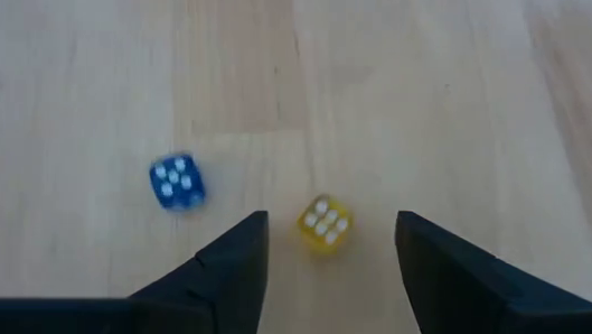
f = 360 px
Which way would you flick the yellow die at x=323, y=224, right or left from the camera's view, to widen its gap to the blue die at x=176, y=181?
right

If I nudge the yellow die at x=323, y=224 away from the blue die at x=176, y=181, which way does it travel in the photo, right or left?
right

